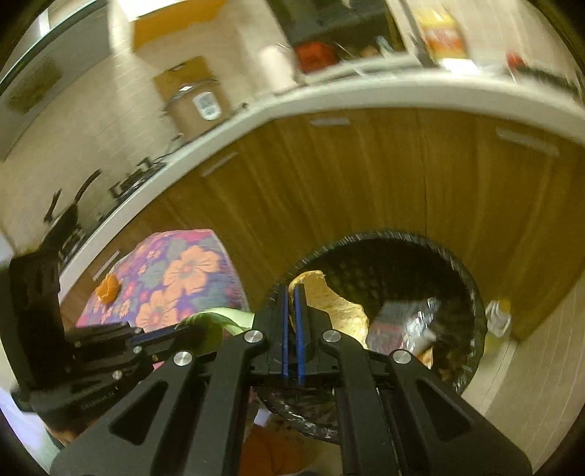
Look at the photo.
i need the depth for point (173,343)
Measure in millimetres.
about 124mm
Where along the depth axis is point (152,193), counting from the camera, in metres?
about 0.563m
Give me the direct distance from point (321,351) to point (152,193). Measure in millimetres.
about 667mm
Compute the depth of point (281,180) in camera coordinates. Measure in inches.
about 33.5in
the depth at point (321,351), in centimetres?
about 7.5cm
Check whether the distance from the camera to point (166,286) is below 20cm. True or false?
false
